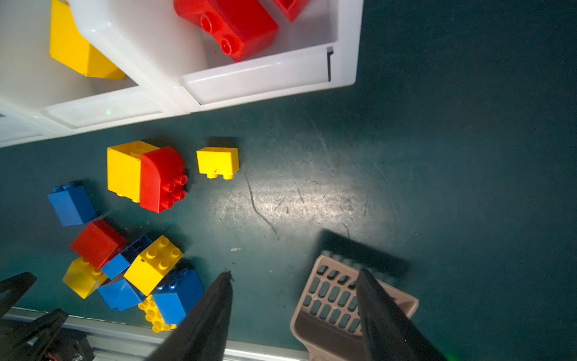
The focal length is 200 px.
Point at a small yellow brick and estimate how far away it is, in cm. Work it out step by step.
Position in the image: (157, 260)
Opposite edges: (140, 253), (165, 275)
Span in pixels = √((165 - 140)² + (275 - 253)²) = 33 px
Actual span ≈ 3.1 cm
Distance = focal length · actual span / span in pixels = 200 · 3.1 / 33 = 18.8 cm
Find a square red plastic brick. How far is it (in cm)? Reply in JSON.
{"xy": [99, 243], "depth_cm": 22.1}
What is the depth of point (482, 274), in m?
0.177
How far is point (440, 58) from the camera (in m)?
0.141
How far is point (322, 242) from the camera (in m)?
0.195
